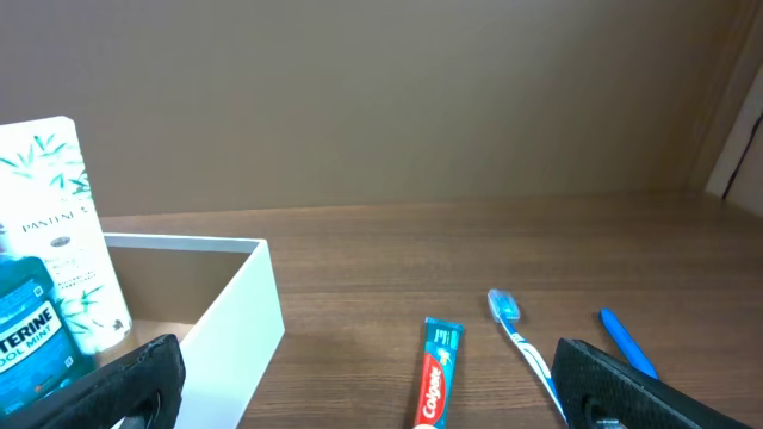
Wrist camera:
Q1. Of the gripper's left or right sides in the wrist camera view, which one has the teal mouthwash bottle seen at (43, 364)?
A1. left

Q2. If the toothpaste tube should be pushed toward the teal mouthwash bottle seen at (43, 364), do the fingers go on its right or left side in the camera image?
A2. right

